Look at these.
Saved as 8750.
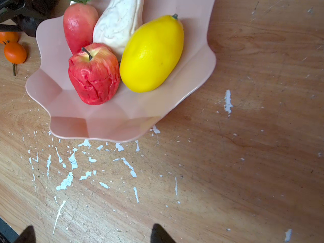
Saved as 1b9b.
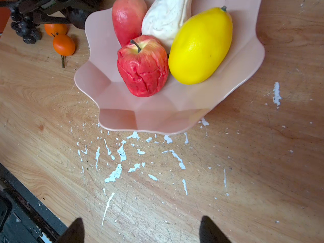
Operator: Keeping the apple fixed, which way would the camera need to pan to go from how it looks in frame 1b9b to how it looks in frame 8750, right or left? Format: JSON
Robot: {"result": "right"}
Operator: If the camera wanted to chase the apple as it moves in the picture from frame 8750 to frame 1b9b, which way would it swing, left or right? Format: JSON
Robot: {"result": "right"}
